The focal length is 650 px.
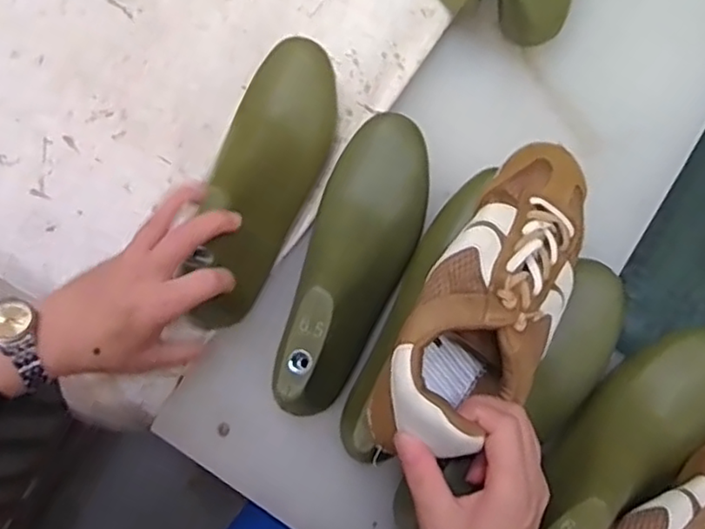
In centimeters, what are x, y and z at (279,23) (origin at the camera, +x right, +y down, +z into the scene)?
(-6.4, -21.3, 57.3)

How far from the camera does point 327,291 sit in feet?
1.41

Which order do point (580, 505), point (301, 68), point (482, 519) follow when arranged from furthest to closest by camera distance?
point (301, 68) > point (580, 505) > point (482, 519)

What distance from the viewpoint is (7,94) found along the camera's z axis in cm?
56.7

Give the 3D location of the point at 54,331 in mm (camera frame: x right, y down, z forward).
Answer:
(-182, 41, 396)

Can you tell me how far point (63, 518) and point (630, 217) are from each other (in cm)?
116.9

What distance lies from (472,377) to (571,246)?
0.348ft

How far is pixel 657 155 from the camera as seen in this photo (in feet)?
1.72

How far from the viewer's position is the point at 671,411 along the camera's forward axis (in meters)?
0.46

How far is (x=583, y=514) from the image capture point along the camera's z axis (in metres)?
0.39

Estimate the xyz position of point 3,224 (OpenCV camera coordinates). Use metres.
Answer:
(-0.291, -0.034, 0.541)

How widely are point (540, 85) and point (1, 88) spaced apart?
467 millimetres

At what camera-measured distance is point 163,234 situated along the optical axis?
42.8 centimetres

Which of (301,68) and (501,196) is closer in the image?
(501,196)

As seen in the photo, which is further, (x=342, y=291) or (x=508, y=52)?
(x=508, y=52)

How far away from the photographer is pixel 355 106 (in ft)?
1.77

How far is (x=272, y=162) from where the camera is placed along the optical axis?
485mm

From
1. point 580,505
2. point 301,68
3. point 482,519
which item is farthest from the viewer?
point 301,68

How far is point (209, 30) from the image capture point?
57.4cm

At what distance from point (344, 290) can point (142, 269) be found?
13.2 centimetres

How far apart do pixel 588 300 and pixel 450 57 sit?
0.23 metres

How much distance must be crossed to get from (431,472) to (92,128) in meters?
0.41
